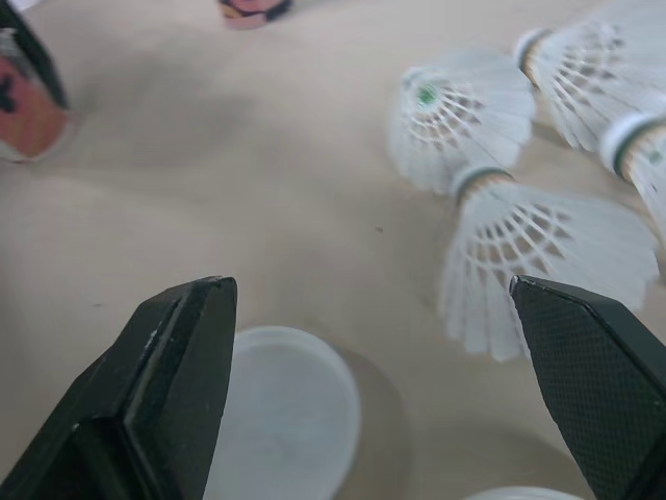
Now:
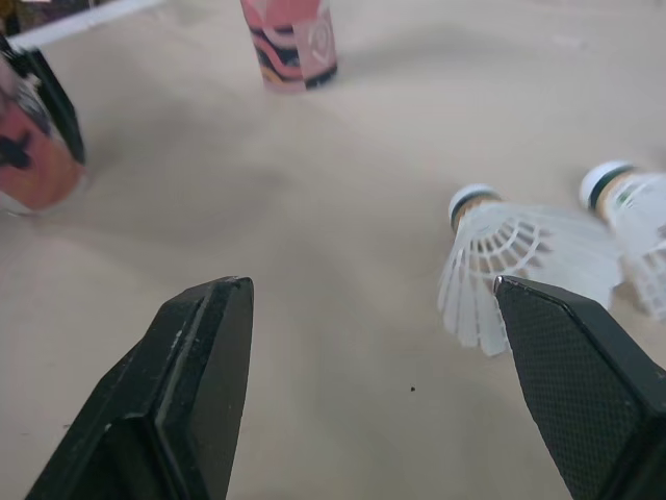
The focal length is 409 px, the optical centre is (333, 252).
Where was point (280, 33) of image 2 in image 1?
out of view
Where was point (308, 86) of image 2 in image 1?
[267, 18]
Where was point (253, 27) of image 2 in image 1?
out of view
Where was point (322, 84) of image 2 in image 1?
[278, 16]
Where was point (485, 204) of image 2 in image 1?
moved
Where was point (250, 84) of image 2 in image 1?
[212, 25]
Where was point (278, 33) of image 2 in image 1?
out of view
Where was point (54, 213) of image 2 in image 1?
[47, 158]
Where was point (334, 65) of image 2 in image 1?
out of view
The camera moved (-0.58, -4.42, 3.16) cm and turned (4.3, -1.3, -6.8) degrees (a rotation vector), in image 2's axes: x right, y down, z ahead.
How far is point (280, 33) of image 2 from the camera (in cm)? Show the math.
Same point in image 1: out of view, so can't triangulate
Depth by eye ≈ 30.8 cm
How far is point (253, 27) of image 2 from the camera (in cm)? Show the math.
Same point in image 1: out of view, so can't triangulate
Depth by eye ≈ 31.5 cm
